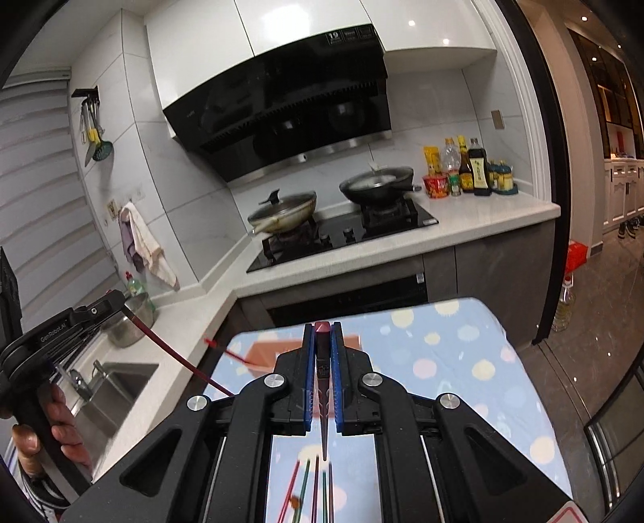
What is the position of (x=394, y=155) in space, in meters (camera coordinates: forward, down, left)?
(1.156, -0.592, -0.365)

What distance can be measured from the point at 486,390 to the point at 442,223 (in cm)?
63.5

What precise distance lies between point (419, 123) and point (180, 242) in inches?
49.21

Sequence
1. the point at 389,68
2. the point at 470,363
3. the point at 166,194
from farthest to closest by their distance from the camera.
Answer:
the point at 389,68, the point at 166,194, the point at 470,363

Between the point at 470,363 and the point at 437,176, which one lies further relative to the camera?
the point at 437,176

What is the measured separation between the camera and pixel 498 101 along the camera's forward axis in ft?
2.375

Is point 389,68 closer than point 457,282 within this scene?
No

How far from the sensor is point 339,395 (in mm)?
72

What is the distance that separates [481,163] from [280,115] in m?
0.898

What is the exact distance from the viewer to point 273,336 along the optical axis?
2.035ft

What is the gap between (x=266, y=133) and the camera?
1.006m

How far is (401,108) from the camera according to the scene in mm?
1037

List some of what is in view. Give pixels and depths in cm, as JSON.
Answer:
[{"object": "basket", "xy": [266, 348], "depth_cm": 41.3}, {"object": "blue dotted tablecloth", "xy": [463, 350], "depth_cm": 41.6}]

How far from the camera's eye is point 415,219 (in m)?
0.895

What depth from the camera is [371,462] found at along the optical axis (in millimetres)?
288

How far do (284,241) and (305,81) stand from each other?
26.89 inches

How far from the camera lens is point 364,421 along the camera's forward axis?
6.1cm

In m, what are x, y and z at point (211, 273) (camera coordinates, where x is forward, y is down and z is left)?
(0.964, 0.014, 0.466)
